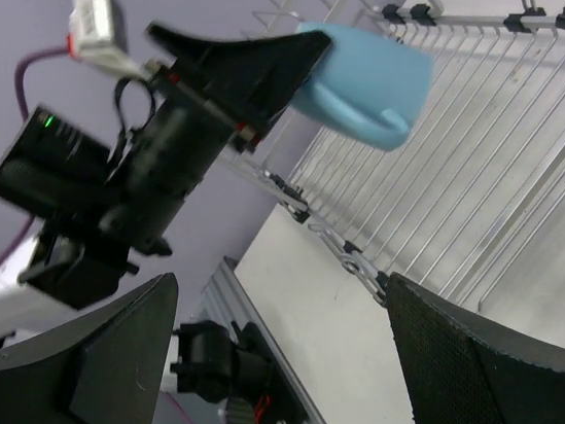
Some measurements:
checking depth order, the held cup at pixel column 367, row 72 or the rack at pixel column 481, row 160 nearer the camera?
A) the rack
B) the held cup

B

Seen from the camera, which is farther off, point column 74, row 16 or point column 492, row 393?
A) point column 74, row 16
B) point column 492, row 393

A

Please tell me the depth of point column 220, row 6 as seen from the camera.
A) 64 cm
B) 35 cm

A

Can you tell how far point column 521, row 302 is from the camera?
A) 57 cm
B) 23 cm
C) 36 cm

C

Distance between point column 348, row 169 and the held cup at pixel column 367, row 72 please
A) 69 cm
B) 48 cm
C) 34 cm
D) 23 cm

C

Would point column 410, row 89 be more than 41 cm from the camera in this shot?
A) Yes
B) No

B

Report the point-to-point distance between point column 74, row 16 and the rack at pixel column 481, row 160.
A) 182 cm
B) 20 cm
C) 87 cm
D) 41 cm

D

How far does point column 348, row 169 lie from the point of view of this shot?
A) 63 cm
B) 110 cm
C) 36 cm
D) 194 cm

A

